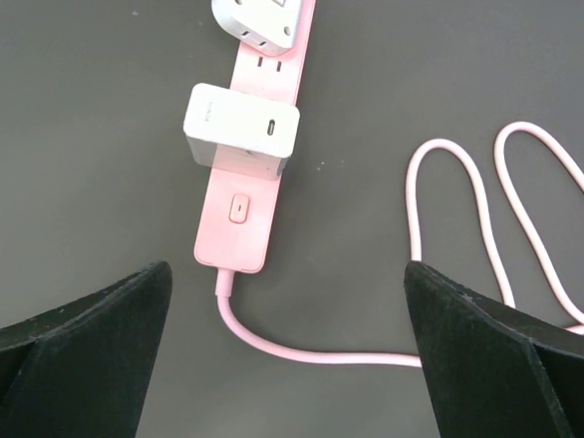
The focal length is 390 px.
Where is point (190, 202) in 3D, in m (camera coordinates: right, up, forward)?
(-0.069, 0.012, 0.267)

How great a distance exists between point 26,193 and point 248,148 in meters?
0.160

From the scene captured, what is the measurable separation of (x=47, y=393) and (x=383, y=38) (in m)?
0.313

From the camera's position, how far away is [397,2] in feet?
1.021

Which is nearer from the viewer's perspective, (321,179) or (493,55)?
(321,179)

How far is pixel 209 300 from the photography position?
10.32 inches

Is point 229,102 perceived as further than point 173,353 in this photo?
No

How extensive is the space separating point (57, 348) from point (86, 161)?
21.1 centimetres

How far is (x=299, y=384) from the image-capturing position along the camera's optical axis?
0.266 m

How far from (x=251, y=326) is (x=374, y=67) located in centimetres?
21.4

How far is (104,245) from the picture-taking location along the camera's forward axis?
0.255m

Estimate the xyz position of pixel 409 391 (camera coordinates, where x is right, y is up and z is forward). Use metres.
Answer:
(0.084, -0.124, 0.278)

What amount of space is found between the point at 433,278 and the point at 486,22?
0.294m

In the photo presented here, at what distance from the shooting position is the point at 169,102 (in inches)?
10.72

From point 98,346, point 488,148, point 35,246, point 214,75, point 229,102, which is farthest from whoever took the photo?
point 488,148

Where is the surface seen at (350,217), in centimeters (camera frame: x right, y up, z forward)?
(4.3, 0.1, 28.5)

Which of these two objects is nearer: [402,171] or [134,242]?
[134,242]

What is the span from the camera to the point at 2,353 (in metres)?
0.068

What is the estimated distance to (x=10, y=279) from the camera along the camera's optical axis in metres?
0.244

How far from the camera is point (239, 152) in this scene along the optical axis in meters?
0.202

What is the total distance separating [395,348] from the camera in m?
0.279

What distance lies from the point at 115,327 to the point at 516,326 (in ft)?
0.329

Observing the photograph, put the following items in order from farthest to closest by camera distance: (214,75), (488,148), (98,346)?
(488,148) → (214,75) → (98,346)
